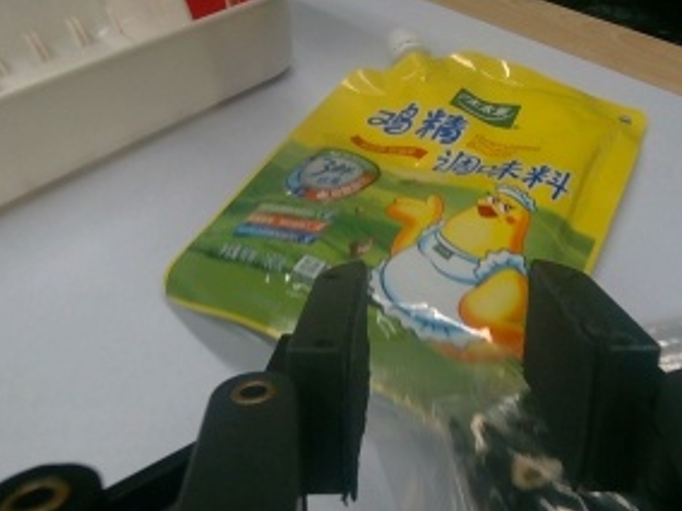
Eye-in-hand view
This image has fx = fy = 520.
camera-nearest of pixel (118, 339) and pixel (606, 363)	Pixel (606, 363).
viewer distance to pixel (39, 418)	7.3 inches.
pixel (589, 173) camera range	8.4 inches.
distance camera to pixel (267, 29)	10.9 inches.
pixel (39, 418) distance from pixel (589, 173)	9.0 inches.
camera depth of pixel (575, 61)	11.6 inches.
